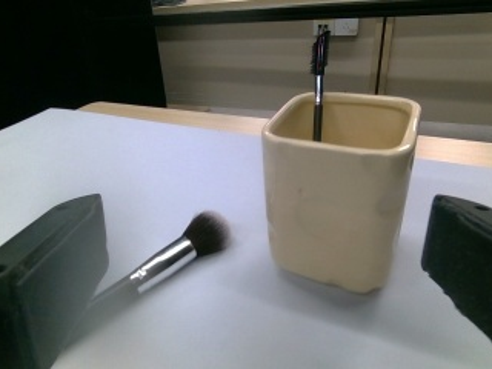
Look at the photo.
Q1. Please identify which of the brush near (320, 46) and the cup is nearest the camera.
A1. The cup.

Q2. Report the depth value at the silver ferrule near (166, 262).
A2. 0.248 metres.

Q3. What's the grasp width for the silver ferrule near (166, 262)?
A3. 0.018 metres.

